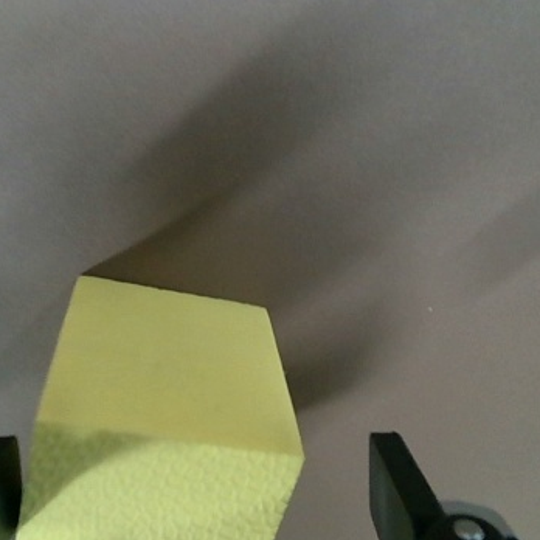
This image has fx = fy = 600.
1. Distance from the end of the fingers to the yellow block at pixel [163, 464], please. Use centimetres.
3.7
